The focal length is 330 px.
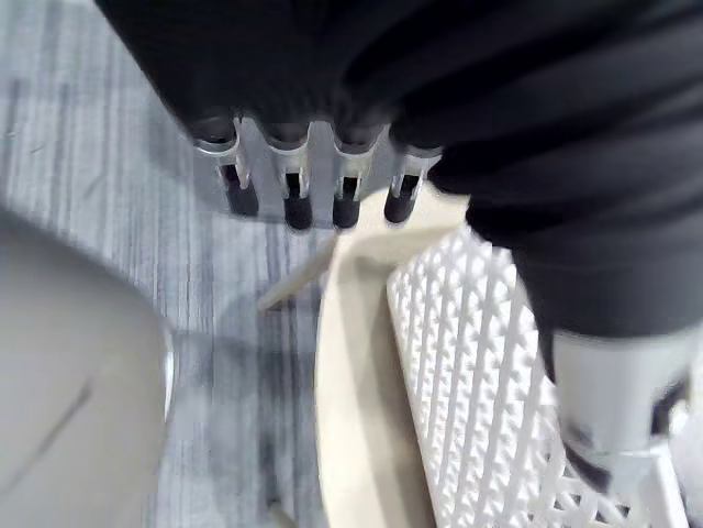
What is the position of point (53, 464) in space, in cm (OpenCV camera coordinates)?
(-9.3, 5.8, 10.0)

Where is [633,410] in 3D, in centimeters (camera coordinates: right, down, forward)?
(5.6, 2.8, 6.7)

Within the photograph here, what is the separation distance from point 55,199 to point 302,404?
52.9cm

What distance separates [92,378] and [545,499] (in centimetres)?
18.5

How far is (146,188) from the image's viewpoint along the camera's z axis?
58.8cm

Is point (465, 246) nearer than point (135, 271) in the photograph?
Yes

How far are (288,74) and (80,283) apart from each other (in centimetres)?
11.7

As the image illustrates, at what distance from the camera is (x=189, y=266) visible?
586 mm

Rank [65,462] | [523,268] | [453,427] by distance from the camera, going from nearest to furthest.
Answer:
[523,268], [65,462], [453,427]

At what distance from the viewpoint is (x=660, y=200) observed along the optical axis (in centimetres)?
4.5

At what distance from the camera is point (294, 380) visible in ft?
2.002

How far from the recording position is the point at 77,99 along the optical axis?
57.6cm

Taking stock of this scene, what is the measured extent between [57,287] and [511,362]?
18.1 cm

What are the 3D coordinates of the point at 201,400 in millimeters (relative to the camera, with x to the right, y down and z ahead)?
(-258, 207, 543)

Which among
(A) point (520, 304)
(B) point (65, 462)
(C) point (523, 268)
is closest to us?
(C) point (523, 268)

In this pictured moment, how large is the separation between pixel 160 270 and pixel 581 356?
2.069 ft

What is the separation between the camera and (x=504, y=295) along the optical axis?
0.481ft

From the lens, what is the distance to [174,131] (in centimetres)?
63.1

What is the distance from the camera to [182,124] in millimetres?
89

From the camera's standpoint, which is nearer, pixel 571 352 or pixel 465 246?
pixel 571 352

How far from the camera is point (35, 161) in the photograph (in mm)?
531

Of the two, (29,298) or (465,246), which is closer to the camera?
(29,298)

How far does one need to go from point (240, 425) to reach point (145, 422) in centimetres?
48.5
